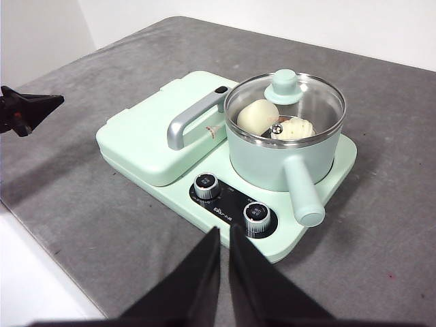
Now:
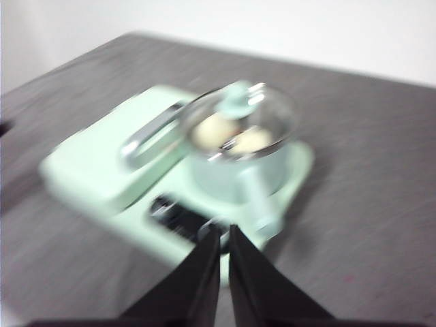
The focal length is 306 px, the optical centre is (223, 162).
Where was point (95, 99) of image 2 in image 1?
[141, 79]
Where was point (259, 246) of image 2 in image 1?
[298, 234]
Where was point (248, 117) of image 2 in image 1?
[294, 105]
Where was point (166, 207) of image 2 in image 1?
[209, 186]
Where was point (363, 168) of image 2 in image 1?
[411, 166]
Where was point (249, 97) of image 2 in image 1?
[300, 83]
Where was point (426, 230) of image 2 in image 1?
out of view
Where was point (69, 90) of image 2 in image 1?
[116, 69]
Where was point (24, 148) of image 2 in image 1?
[73, 122]
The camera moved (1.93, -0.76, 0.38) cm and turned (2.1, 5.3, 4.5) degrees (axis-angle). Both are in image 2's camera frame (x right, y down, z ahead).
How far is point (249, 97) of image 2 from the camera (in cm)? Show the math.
In image 1: (300, 83)
Lens distortion: small
Corrected for the turn = (300, 83) rotated by (-2.1, -5.3, -4.5) degrees = (264, 92)
Disparity in x = 264 - 249 = 15 px
Pixels from centre = 264 - 223 = 41 px
Depth = (focal length * move right - pixels from centre * move ahead) / disparity = (306 * 1.93 - 41 * 0.38) / 15 = (590.58 - 15.58) / 15 = 575 / 15 = 38.3 cm
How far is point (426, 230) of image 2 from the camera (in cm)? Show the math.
In image 1: out of view, so can't triangulate
Depth by eye: about 42.4 cm
